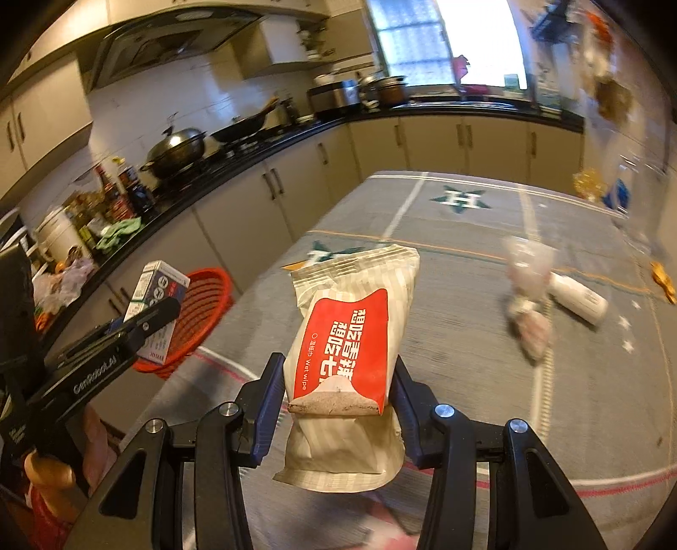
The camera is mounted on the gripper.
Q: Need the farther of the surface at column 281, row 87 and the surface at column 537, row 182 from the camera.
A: the surface at column 281, row 87
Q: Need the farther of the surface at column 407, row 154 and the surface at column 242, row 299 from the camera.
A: the surface at column 407, row 154
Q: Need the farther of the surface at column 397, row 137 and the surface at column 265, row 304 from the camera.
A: the surface at column 397, row 137
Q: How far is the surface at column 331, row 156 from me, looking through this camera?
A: 4.4 ft
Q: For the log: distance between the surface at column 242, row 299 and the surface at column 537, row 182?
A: 5.0 ft
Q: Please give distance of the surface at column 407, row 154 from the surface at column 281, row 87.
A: 3.7 ft
